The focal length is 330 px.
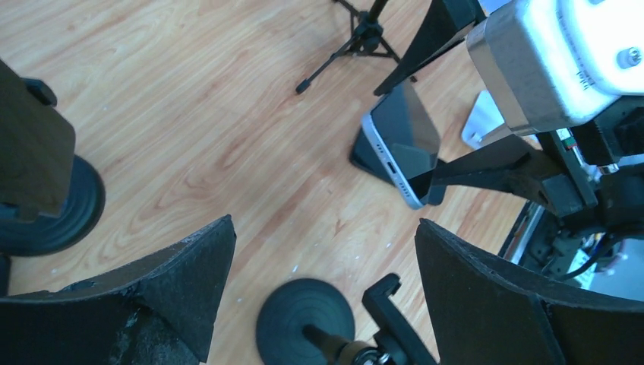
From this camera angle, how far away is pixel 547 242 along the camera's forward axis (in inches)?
19.19

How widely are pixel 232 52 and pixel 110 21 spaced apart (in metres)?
0.151

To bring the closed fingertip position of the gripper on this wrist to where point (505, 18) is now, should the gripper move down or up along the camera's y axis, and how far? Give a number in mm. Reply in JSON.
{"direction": "up", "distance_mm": 65}

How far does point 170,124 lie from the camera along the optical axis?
15.51 inches

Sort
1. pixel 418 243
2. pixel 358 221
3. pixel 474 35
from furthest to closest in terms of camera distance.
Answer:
pixel 358 221 > pixel 418 243 > pixel 474 35

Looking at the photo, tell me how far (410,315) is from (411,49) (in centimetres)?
32.8

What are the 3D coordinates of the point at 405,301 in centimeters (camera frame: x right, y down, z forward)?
(9.9, 14.6, 41.4)

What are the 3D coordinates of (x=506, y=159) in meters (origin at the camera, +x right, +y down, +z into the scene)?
(0.111, -0.016, 0.203)

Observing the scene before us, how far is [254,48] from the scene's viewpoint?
1.484ft

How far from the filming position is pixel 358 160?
1.442ft

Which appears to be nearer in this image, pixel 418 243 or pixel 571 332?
pixel 571 332

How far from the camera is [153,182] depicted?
14.62 inches

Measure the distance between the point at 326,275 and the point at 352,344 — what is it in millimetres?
194

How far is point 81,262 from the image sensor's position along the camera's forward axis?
0.332 meters

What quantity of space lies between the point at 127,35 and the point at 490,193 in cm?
54.3

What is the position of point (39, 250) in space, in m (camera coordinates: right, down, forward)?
(-0.281, 0.063, 0.317)

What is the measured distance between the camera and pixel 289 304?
0.361m

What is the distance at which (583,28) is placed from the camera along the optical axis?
0.085 metres

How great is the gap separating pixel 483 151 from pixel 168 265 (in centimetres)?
22.0

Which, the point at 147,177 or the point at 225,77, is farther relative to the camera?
the point at 225,77

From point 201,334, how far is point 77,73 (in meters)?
0.411

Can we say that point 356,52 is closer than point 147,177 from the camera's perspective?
No

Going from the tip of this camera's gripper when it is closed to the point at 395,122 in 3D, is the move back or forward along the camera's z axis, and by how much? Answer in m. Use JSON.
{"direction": "forward", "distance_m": 0.071}

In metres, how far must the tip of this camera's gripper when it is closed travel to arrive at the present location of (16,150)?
0.181

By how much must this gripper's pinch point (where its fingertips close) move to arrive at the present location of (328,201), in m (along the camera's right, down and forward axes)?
(0.002, 0.002, 0.272)

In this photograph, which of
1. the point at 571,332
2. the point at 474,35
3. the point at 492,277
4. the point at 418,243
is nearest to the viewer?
the point at 571,332

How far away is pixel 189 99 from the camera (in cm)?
40.8
